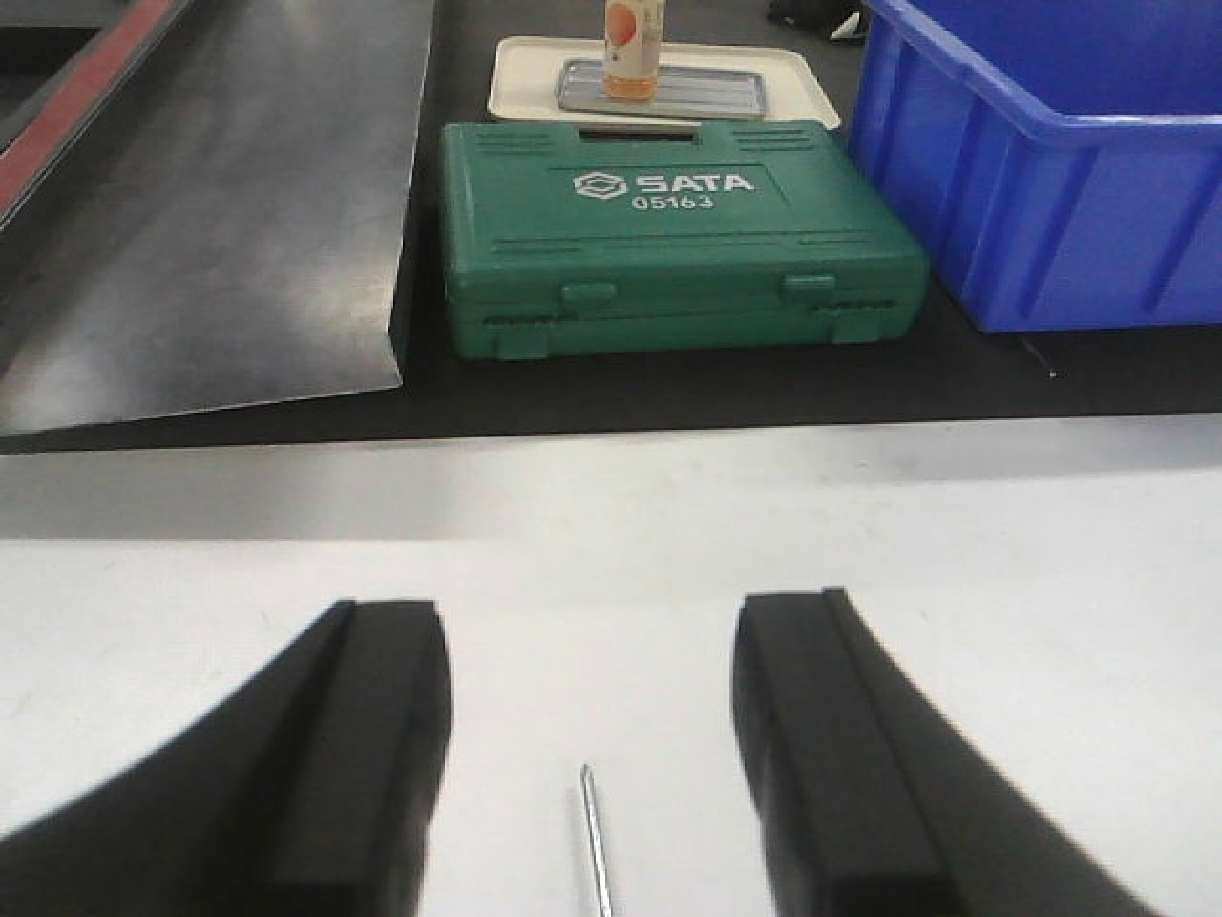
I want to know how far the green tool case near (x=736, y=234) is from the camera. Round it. around 27 in
